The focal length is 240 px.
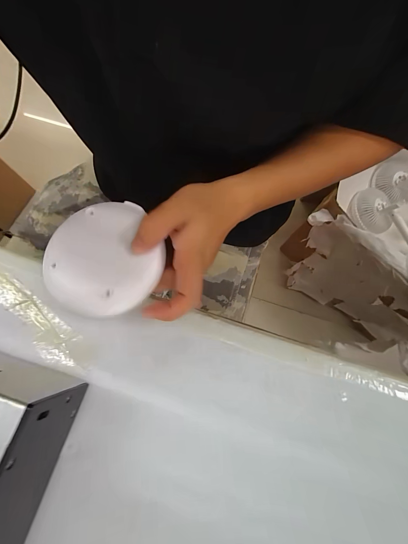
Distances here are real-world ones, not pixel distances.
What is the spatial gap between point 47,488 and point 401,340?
93.9 centimetres

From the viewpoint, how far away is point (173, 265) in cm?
21.3

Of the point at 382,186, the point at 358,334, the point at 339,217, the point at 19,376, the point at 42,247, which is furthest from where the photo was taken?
the point at 358,334

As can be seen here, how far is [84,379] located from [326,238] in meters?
0.731

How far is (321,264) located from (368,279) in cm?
18.2

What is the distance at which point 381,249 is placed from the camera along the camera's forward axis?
59.9 cm

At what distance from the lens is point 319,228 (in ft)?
2.380

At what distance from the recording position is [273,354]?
0.702ft

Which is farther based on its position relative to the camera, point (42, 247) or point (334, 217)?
point (334, 217)

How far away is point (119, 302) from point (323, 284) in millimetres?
868

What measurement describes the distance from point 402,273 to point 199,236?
0.642 m

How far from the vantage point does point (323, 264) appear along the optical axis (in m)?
0.867

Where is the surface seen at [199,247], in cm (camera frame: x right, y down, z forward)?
(-0.4, -2.0, 20.0)

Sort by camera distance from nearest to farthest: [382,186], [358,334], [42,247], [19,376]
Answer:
[19,376] → [42,247] → [382,186] → [358,334]

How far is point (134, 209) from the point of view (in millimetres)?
230

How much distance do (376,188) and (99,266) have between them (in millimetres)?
820

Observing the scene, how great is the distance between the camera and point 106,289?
0.661 ft

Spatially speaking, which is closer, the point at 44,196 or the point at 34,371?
the point at 34,371

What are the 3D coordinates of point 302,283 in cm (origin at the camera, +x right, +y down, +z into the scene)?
(40.2, 4.6, 99.1)

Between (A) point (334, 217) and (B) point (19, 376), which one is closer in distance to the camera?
(B) point (19, 376)

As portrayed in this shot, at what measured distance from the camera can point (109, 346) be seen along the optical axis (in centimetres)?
21.6

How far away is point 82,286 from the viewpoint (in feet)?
0.671

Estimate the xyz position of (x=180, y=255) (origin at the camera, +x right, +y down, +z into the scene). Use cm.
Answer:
(-1.9, -1.4, 20.3)
